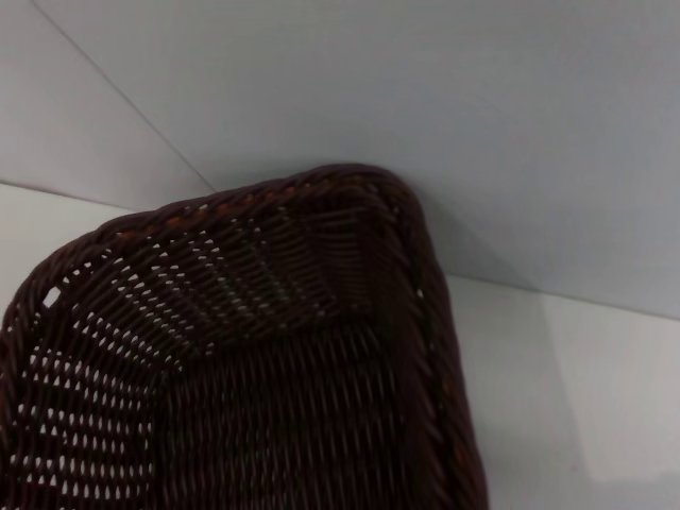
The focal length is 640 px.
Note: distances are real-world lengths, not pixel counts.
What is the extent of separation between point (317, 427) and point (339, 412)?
16 millimetres

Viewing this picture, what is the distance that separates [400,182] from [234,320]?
0.546ft

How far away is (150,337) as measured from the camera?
15.57 inches

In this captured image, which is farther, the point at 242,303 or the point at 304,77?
the point at 242,303

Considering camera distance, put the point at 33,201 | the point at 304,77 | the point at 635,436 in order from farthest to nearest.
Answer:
the point at 33,201 → the point at 635,436 → the point at 304,77

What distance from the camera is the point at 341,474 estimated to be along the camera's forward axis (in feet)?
1.17

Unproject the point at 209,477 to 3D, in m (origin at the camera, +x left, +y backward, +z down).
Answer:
(0.081, -0.380, 0.130)

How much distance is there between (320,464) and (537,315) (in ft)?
0.49

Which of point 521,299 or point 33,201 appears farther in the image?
point 33,201

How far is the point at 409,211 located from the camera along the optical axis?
0.920ft

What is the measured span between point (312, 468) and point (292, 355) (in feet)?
0.23

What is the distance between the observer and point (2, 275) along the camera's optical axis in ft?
1.67

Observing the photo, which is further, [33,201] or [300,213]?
[33,201]

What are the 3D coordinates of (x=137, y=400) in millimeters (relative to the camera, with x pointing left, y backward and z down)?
(130, -403, 89)

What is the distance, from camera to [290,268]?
1.172ft

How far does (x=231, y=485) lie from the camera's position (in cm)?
37.5

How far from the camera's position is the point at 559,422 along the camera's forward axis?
0.34 m

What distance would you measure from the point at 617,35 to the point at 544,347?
0.718 ft

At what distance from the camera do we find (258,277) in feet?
1.20

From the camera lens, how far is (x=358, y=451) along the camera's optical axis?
0.36 metres

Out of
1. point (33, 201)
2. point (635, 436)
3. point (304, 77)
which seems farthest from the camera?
point (33, 201)

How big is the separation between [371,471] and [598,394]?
0.13 m

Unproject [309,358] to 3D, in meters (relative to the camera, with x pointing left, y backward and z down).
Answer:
(0.023, -0.395, 0.063)
